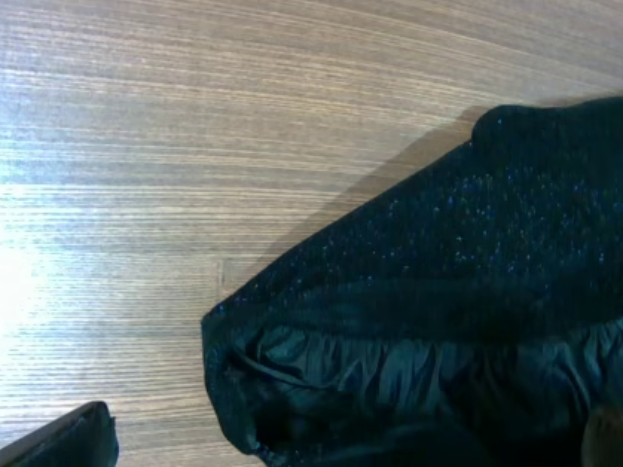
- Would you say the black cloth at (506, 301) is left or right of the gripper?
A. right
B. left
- A
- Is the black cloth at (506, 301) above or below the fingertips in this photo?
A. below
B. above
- B
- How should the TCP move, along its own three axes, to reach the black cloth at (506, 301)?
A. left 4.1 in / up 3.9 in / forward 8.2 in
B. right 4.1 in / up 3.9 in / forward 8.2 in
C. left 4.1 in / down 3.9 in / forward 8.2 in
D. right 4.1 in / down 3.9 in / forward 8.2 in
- D
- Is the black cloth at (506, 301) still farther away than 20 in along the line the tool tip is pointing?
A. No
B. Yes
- A
